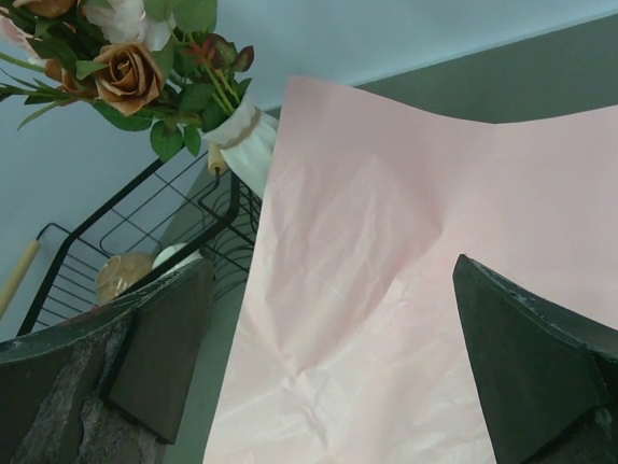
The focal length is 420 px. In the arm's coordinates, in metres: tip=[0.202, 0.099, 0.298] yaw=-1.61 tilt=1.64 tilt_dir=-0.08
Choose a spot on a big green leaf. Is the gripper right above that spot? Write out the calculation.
Big green leaf: pixel (140, 122)
Spot straight below the gripper: (531, 456)
Gap right in the image ≈ -0.198 m
Gap up in the image ≈ 0.226 m
Image right, in the arm's axes = (cos(yaw), sin(yaw)) = (cos(-1.61), sin(-1.61)) = (-0.039, -0.999)
Image up, in the arm's axes = (-sin(yaw), cos(yaw)) = (0.999, -0.039)
Move = gap right * image right + gap up * image up = -0.198 * (-0.039, -0.999) + 0.226 * (0.999, -0.039) = (0.233, 0.189) m
New position = tip + move = (0.202, 0.099) + (0.233, 0.189) = (0.435, 0.288) m
Length of the move = sqrt(0.233^2 + 0.189^2) = 0.300 m
Lined up (within 0.02 m)? 0.300 >= 0.02, so no
